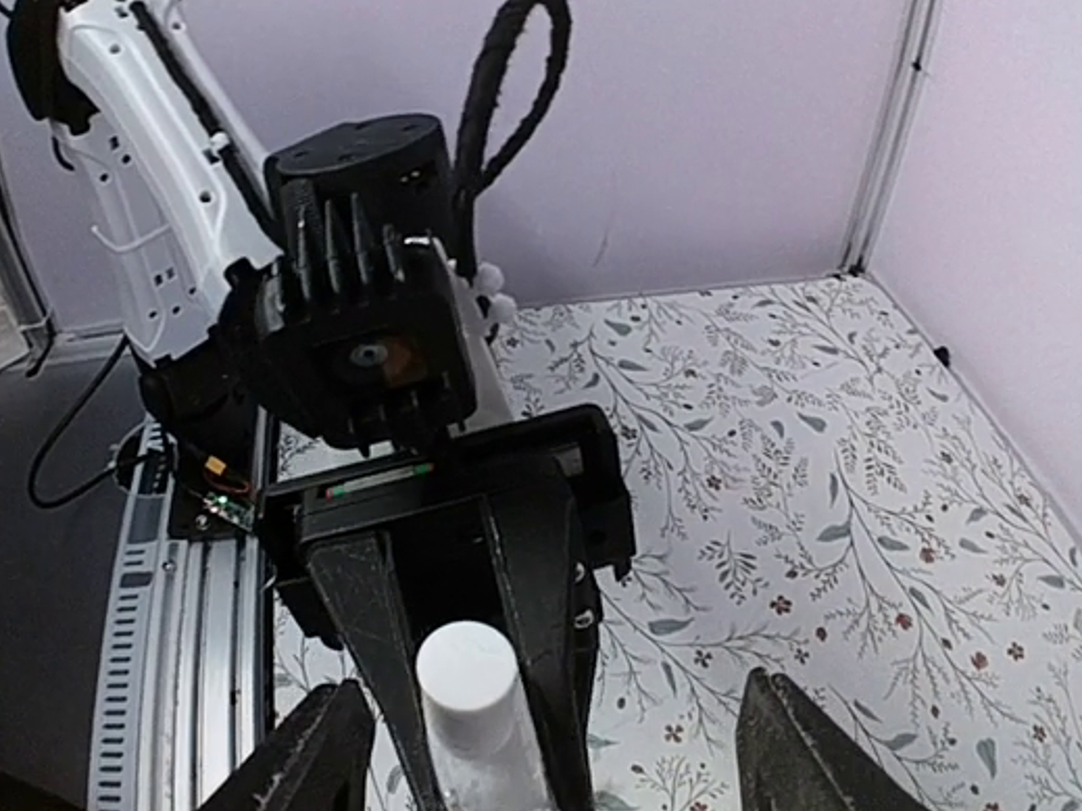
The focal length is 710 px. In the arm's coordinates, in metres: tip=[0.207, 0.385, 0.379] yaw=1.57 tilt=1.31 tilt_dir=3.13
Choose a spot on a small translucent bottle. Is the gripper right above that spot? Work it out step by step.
Small translucent bottle: at (480, 722)
Spot straight below the gripper: (543, 788)
Gap right in the picture ≈ -0.011 m
Gap up in the picture ≈ 0.004 m
Picture right, in the arm's axes = (cos(yaw), sin(yaw)) = (cos(1.57), sin(1.57)) = (0.001, 1.000)
Picture up, in the arm's axes = (-sin(yaw), cos(yaw)) = (-1.000, 0.001)
Move = gap right * picture right + gap up * picture up = -0.011 * (0.001, 1.000) + 0.004 * (-1.000, 0.001) = (-0.004, -0.011) m
New position = tip + move = (0.207, 0.385) + (-0.004, -0.011) = (0.203, 0.374) m
Length of the move = sqrt((-0.004)^2 + (-0.011)^2) = 0.012 m
Lined up (within 0.02 m)? 0.012 < 0.02, so yes
